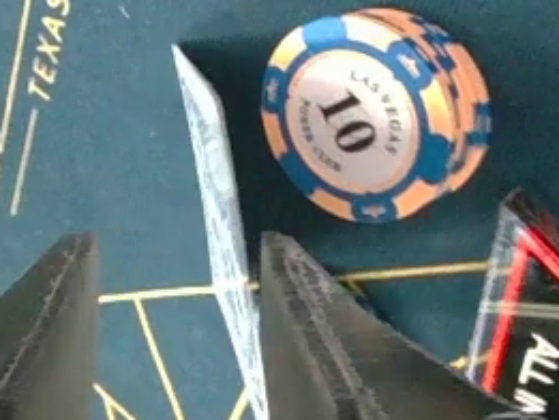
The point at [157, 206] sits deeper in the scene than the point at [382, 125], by 7.2 centimeters.
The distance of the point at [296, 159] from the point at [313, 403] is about 8.2 centimeters.
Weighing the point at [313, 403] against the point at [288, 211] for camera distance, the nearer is the point at [313, 403].
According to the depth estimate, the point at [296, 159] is 18.6 centimeters from the camera.
